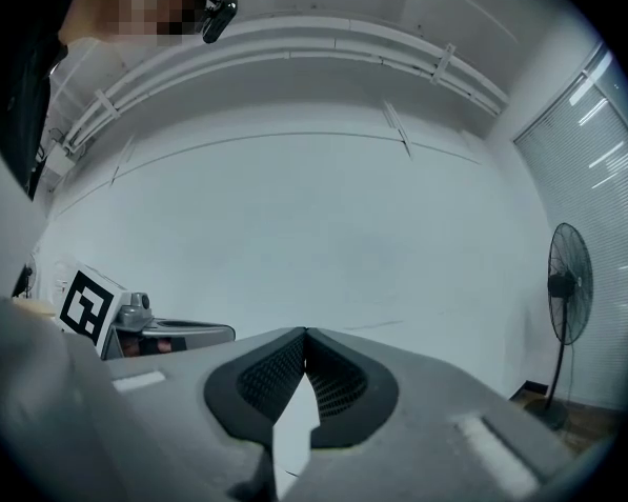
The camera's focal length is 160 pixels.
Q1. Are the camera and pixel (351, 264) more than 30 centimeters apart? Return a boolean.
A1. True

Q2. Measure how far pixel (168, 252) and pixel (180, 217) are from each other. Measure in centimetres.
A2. 19.8 centimeters.

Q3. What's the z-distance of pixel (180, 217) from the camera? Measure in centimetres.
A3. 69.7 centimeters.

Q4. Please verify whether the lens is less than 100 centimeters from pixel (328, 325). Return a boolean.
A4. True

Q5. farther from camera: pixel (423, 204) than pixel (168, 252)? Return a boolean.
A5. True

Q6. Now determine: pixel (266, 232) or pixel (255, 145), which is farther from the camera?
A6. Pixel (255, 145).

